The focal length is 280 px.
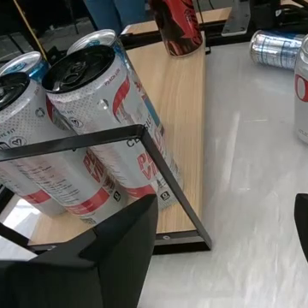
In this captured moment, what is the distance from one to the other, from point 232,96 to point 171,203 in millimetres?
233

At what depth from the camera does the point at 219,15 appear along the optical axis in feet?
2.007

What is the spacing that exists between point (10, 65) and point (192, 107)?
0.213 meters

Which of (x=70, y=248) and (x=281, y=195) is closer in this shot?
(x=70, y=248)

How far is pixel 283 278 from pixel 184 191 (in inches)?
4.94

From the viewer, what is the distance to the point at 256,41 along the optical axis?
1.410ft

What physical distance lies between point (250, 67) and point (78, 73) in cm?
35.4

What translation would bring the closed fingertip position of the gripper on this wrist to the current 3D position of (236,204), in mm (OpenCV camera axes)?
(66, 38, 197)

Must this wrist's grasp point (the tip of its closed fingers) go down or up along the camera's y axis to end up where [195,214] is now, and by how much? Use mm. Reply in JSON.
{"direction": "down", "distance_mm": 33}

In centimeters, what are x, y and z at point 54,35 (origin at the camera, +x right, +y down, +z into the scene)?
(-127.7, -154.7, 386.1)

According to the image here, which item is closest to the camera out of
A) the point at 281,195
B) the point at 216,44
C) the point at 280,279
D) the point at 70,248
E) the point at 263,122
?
the point at 70,248

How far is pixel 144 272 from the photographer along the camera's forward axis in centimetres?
9.1

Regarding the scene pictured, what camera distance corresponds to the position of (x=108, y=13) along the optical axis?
1.706 m

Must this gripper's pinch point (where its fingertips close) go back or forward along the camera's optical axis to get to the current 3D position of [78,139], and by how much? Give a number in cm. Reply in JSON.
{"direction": "forward", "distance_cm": 6.9}

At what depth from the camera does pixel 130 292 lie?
8.0cm

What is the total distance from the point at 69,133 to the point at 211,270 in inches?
7.28

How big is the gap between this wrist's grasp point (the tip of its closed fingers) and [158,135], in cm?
15.1

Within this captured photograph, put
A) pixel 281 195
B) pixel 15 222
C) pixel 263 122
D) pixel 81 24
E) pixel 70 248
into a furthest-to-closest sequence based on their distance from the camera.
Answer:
pixel 81 24 > pixel 15 222 > pixel 263 122 > pixel 281 195 > pixel 70 248

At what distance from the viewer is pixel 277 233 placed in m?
0.264

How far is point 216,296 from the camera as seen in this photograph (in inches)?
9.93

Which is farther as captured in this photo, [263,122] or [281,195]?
[263,122]

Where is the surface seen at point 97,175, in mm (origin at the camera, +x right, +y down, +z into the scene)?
(-50, 20, 266)

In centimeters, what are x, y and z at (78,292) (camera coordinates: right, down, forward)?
(-1.4, 2.6, 5.4)

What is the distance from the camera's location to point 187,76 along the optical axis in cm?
43.1

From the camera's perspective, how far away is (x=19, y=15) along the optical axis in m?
2.233

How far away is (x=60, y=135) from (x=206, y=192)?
0.597ft
